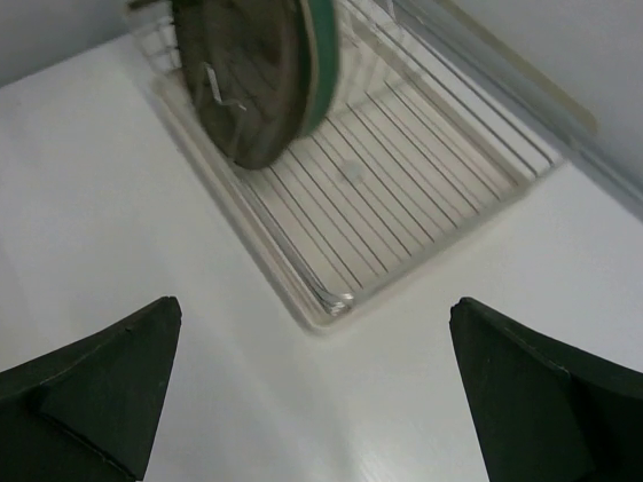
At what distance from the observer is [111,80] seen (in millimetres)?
605

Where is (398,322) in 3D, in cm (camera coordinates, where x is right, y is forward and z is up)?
(7.9, 46.1, -8.3)

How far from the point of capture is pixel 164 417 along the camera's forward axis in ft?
1.354

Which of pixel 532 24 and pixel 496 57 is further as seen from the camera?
pixel 496 57

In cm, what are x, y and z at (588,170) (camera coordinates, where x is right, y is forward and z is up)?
(33.8, 56.4, 9.0)

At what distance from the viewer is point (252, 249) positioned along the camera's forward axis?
0.495 meters

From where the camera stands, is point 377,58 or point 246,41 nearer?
point 246,41

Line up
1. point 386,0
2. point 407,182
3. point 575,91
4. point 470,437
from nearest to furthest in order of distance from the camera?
point 470,437
point 407,182
point 575,91
point 386,0

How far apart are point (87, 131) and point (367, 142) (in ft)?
1.149

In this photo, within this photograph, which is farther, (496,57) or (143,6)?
(496,57)

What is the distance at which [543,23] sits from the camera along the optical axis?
575mm

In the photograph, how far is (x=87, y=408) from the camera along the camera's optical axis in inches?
3.48

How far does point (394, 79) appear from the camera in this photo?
59.5 cm

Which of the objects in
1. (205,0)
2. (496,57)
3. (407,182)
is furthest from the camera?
(496,57)

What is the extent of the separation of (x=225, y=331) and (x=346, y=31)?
0.428 metres

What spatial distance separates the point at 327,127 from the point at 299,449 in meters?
0.363

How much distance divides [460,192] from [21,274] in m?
0.488

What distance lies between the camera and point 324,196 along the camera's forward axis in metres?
0.512

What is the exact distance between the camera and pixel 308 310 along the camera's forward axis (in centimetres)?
42.9

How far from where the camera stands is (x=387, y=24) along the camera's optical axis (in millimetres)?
631

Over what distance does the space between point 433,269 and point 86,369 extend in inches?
17.13

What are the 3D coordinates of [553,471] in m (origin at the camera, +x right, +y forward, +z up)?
(0.044, 0.085, -0.044)

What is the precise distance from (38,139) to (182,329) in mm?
320
